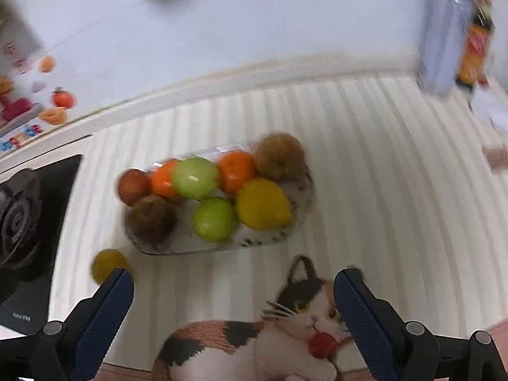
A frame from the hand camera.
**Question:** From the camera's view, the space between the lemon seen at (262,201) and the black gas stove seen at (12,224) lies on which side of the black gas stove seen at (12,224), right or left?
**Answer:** right

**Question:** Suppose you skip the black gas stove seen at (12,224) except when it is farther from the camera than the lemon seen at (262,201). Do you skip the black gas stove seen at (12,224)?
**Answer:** no

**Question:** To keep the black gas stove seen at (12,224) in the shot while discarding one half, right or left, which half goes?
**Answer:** right

